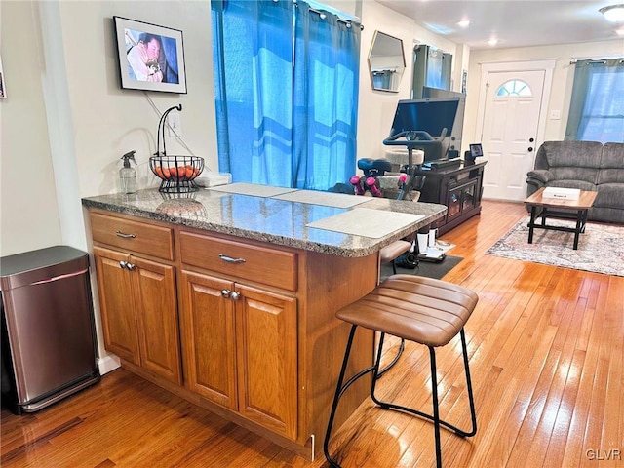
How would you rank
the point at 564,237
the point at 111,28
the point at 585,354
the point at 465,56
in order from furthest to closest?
the point at 465,56 > the point at 564,237 > the point at 585,354 > the point at 111,28

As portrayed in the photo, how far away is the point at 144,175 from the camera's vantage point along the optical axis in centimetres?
223

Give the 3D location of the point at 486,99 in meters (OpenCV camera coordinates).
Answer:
(2.91, -2.24, 7.20)

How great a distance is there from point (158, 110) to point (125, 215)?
0.66m

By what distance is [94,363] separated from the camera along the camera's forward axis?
2086 mm

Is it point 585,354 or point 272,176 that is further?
point 272,176

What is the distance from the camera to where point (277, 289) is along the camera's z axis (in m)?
1.46

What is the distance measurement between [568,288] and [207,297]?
9.68 ft

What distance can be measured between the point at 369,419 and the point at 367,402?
0.12 meters

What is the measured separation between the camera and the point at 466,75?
22.9 feet

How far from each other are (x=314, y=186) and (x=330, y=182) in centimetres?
25

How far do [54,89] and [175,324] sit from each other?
1.18m

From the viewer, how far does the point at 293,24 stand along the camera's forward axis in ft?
11.2

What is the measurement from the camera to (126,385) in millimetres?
2100

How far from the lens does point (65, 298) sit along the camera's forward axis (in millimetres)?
1927

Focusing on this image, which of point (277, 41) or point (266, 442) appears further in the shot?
point (277, 41)

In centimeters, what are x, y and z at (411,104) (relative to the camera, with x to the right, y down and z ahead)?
(97, -126, 418)

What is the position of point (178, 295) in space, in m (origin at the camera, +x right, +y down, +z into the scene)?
(-0.55, 0.26, 1.78)

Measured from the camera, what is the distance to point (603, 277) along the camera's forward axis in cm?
359

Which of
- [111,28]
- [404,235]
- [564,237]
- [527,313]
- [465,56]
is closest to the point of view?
[404,235]

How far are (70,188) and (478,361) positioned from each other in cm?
224

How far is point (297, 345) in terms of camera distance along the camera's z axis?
1474 mm

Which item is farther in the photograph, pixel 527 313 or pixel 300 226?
pixel 527 313
